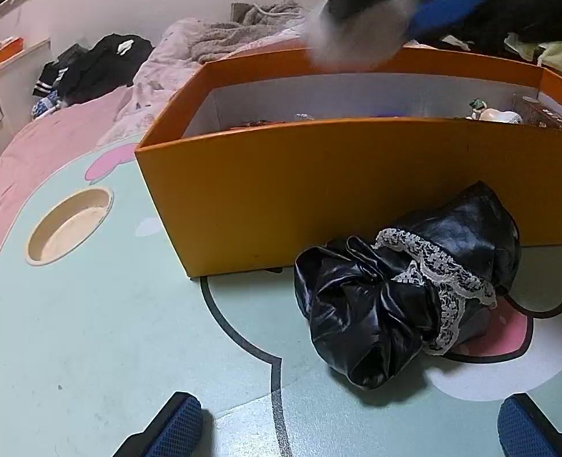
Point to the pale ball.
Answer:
(350, 35)

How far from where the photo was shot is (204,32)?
1.011 meters

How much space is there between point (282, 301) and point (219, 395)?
0.047 m

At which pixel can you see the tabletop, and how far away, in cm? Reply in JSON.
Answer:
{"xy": [93, 313], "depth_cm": 15.8}

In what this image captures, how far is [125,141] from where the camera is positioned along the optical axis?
1.032 feet

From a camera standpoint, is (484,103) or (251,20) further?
(251,20)

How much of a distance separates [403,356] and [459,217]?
52 millimetres

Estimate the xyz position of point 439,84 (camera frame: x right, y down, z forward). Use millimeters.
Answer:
(104, -107, 217)

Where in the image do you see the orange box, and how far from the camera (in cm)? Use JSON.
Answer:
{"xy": [380, 187], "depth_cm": 12.8}

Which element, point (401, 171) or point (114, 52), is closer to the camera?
point (401, 171)

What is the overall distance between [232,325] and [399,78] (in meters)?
0.190

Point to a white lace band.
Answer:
(430, 262)

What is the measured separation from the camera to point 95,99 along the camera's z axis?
1030 mm

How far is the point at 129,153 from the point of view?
0.290 meters

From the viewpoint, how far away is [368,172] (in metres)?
0.123

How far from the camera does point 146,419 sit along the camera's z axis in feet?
0.372

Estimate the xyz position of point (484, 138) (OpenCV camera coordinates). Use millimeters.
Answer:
(70, -36, 110)

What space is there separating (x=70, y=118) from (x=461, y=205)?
116.0 centimetres

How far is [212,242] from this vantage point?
147 mm

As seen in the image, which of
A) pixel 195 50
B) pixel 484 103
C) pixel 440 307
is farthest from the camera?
pixel 195 50

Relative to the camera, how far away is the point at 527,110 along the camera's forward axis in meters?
0.198
